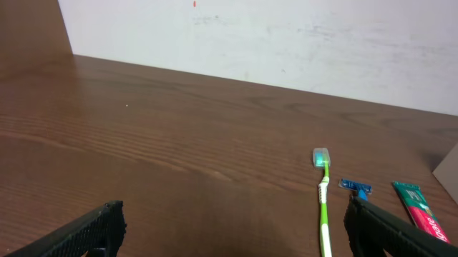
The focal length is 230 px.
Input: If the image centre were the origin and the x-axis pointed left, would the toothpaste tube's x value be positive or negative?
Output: negative
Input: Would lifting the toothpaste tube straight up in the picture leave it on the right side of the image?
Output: yes
